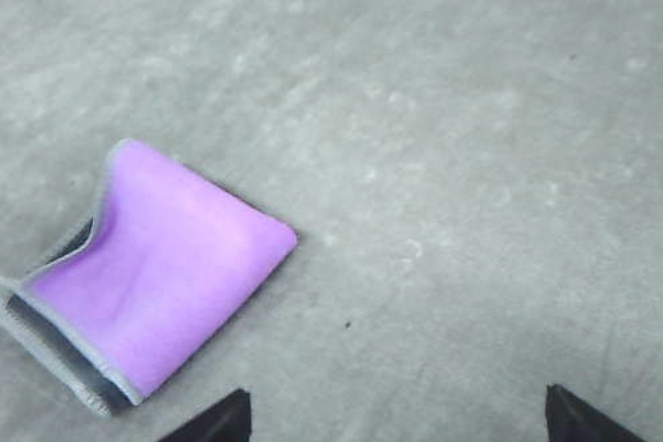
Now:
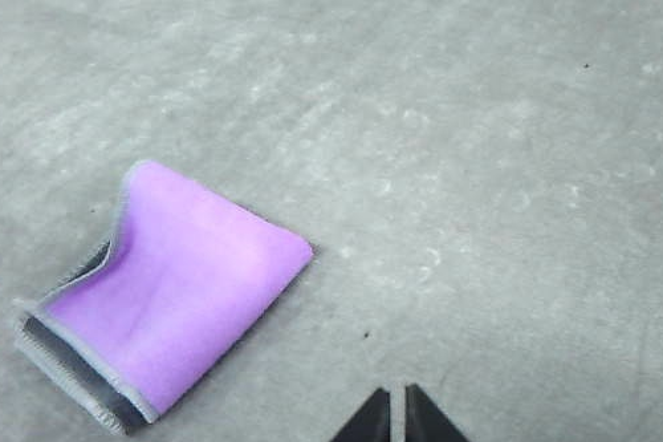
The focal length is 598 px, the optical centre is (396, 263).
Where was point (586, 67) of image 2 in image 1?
[572, 58]
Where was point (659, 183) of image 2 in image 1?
[635, 185]
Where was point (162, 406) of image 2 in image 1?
[148, 390]
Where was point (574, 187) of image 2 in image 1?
[554, 185]
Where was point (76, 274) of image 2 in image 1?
[59, 252]
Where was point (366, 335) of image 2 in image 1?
[347, 324]
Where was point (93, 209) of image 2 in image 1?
[73, 180]
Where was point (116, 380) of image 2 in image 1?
[102, 365]
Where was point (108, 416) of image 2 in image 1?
[95, 399]
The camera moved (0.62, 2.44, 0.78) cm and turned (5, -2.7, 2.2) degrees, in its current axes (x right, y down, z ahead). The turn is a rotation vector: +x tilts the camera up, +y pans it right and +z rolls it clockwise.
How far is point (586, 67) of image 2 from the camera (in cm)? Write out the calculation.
Match in image 1: (572, 58)
Lens distortion: small
Corrected for the turn = (572, 58) rotated by (-5, 2.7, -2.2) degrees = (591, 105)
Disparity in y = 105 - 67 = 38 px
Pixels from centre = 105 - 263 = -158 px
Depth = (focal length × move down - pixels from centre × move ahead) / disparity = (598 × 2.44 - (-158) × 0.78) / 38 = (1459.12 - (-123.24)) / 38 = 1582.36 / 38 = 41.6 cm
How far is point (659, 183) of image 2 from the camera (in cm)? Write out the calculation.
Match in image 1: (635, 185)
Lens distortion: small
Corrected for the turn = (635, 185) rotated by (-5, 2.7, -2.2) degrees = (664, 227)
Disparity in y = 227 - 183 = 44 px
Pixels from centre = 227 - 263 = -36 px
Depth = (focal length × move down - pixels from centre × move ahead) / disparity = (598 × 2.44 - (-36) × 0.78) / 44 = (1459.12 - (-28.08)) / 44 = 1487.2 / 44 = 33.8 cm
